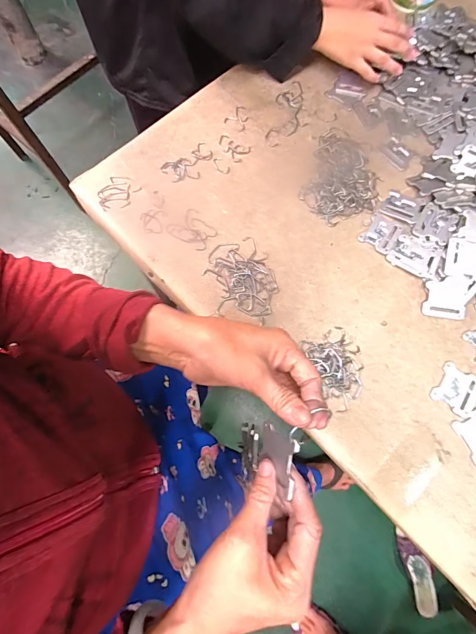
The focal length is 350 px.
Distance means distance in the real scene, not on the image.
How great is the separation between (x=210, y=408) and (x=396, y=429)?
0.892 meters

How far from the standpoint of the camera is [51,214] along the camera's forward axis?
1.305m

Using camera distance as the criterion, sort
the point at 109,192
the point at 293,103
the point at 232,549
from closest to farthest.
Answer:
the point at 232,549 → the point at 109,192 → the point at 293,103

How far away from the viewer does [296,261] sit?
0.456 metres

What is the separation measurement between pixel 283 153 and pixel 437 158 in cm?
22.2

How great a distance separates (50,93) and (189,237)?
3.202 feet

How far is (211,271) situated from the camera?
1.462ft

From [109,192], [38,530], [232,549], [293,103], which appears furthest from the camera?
[293,103]

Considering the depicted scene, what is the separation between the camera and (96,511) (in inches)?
10.13

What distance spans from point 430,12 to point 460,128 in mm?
269

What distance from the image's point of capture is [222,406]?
1231 millimetres

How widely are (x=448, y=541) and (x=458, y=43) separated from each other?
69.7 cm

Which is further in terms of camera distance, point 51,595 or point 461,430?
point 461,430

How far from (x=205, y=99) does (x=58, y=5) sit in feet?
5.327

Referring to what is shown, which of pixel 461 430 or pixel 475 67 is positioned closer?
pixel 461 430

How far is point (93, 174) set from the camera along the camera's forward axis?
469 millimetres

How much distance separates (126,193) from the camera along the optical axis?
464 mm

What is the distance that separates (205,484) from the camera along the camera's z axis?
1.698 ft

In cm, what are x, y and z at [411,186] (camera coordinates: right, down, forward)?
(24.8, -18.9, 48.6)

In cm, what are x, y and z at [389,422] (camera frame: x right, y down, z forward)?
(17.3, 11.6, 41.9)

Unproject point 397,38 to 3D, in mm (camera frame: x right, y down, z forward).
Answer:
(225, -395, 457)

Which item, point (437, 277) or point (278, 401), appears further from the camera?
point (437, 277)

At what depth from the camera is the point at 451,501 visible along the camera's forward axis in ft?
1.321
